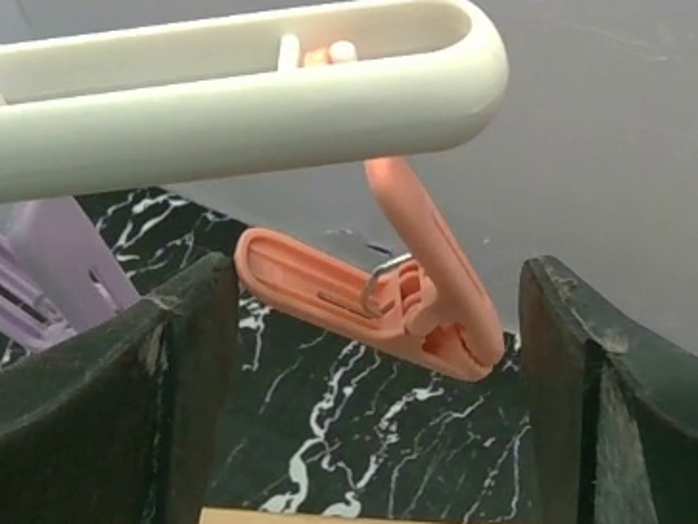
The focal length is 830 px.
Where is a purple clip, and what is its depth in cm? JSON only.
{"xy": [62, 252], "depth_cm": 14.3}
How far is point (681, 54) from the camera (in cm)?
42.5
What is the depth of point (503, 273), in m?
0.618
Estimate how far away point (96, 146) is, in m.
0.118
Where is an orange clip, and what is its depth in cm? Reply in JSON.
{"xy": [413, 308], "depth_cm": 15.6}
